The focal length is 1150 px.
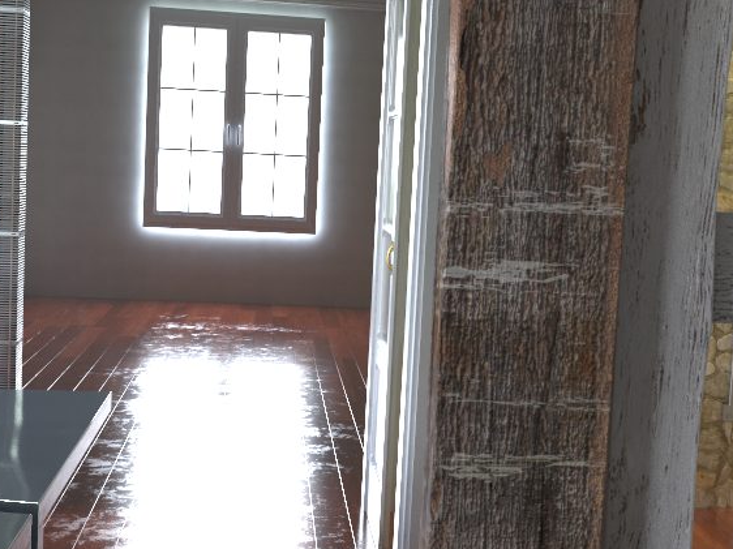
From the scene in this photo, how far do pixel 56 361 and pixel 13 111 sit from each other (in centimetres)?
370

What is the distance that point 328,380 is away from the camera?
7.40 metres

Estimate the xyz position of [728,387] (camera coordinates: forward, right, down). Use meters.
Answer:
(4.90, 1.55, 0.49)

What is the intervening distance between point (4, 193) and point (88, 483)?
137cm

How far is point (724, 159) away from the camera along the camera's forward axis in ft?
15.7

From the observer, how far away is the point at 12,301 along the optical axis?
4.24 m

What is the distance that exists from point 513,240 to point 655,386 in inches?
9.1

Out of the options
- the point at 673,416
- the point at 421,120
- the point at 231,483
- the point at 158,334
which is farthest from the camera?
the point at 158,334

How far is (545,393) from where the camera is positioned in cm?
115

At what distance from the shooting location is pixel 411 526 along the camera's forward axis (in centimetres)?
351

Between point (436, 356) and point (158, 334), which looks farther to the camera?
point (158, 334)

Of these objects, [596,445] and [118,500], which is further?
[118,500]

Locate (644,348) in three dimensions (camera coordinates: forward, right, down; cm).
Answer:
(120, 29, 8)

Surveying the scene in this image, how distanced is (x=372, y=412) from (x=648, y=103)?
3.51m

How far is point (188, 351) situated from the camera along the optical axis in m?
8.21

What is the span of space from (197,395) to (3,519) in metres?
4.38

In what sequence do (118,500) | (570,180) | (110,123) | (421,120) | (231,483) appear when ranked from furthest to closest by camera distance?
(110,123), (231,483), (118,500), (421,120), (570,180)

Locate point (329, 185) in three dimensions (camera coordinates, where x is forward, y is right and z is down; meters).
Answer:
(10.88, -0.35, -0.83)

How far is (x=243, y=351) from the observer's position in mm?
8311

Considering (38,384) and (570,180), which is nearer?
(570,180)

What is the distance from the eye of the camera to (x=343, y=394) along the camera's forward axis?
22.9 feet

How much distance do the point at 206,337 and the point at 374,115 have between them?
308cm

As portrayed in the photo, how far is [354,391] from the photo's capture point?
707 cm
